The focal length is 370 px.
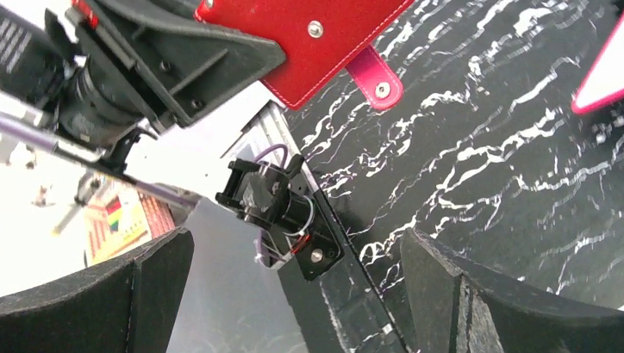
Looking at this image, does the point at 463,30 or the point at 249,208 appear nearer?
the point at 249,208

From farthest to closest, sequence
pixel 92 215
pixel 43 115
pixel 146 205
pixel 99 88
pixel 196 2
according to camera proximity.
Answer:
pixel 92 215 > pixel 146 205 > pixel 43 115 > pixel 99 88 > pixel 196 2

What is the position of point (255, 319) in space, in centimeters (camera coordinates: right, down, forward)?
(-8.5, 21.7, 55.7)

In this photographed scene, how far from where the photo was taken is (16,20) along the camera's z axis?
0.839 feet

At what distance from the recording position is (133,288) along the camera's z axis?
9.7cm

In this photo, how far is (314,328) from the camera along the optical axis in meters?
0.482

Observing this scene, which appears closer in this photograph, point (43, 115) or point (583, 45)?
point (43, 115)

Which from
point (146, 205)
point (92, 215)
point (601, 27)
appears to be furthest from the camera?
point (92, 215)

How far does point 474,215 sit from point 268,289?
1.048 ft

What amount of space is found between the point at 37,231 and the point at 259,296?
1.308 meters

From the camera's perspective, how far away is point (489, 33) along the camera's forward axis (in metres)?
0.503

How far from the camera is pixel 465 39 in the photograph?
1.721ft

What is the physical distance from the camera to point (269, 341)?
1.713 ft

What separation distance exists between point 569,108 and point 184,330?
669 mm

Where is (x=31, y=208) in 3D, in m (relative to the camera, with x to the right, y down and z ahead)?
(-0.951, 0.110, 1.256)

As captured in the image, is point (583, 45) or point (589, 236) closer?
point (589, 236)

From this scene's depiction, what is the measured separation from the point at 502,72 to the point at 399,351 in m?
0.356

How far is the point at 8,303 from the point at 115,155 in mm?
536

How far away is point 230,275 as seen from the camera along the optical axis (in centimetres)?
64.0

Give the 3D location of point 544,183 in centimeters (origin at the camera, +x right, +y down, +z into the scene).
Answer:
(23.7, 0.8, 37.6)

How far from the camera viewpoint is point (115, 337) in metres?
0.088

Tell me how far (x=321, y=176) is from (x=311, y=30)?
0.397 m

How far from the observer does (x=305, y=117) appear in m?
0.690
